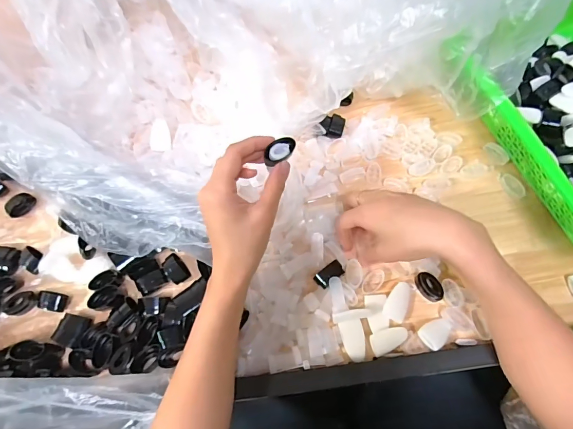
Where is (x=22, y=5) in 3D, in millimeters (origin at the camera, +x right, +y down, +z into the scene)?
(-274, -217, 383)

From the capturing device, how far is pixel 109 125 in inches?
18.09

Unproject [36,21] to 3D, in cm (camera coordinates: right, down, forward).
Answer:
(-26.6, -20.5, 39.2)

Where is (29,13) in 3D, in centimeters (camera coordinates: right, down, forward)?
(-27.0, -21.1, 38.7)

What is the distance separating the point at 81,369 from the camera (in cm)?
38.7

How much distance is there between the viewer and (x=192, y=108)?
0.51m

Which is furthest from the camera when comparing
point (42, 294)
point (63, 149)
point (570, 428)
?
point (42, 294)

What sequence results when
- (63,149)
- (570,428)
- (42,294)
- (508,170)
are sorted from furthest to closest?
(508,170) → (42,294) → (63,149) → (570,428)

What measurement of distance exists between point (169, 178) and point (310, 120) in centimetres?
17.7

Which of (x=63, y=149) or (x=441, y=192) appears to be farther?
(x=441, y=192)

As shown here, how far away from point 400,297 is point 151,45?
49.2 cm

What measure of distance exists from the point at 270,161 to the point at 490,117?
0.981 ft

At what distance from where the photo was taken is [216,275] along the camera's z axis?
0.34 meters

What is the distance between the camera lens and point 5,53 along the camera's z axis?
423mm

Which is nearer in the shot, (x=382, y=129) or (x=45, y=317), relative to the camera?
(x=45, y=317)

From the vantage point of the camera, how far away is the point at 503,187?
451 mm

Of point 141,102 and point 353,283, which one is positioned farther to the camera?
point 141,102

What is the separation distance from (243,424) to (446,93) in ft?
1.51

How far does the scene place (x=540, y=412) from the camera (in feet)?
1.07

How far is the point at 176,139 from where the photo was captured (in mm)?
482

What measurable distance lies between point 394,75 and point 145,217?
0.34m

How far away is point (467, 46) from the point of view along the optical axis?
369mm

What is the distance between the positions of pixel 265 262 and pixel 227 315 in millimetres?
105
